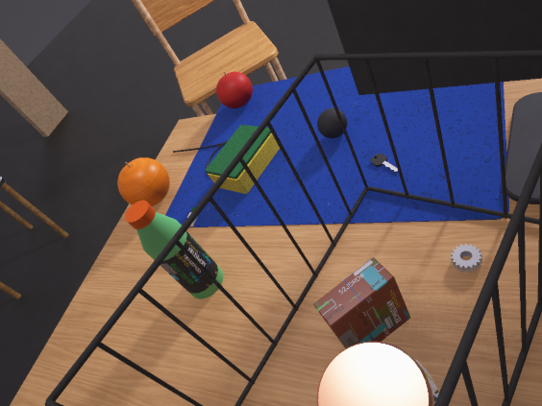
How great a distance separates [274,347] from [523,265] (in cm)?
27.3

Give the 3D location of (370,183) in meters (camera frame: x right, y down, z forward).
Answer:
(0.128, -0.025, 0.566)

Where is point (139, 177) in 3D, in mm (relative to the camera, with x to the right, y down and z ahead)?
(-203, -40, 679)

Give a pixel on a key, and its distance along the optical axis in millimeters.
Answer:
(382, 160), 578 millimeters

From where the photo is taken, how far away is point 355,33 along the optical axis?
46.7 cm

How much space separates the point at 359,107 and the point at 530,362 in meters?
0.42

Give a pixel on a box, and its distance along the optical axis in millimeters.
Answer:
(364, 305), 380 millimeters

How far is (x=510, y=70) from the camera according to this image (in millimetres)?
435

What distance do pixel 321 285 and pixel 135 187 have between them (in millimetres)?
343

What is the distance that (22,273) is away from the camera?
2344 millimetres

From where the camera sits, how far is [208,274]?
37.2cm

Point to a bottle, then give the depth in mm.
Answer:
(176, 262), 503 mm

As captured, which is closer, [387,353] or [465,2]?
[387,353]

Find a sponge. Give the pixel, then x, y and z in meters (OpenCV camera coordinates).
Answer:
(253,158), at (-0.026, -0.065, 0.646)

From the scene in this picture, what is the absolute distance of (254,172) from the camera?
0.65 metres

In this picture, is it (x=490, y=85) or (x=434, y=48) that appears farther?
(x=490, y=85)

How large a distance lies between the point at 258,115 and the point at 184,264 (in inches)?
14.10

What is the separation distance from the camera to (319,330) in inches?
18.28

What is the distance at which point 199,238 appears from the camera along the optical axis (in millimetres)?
635

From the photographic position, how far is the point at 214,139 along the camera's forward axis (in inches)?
30.86
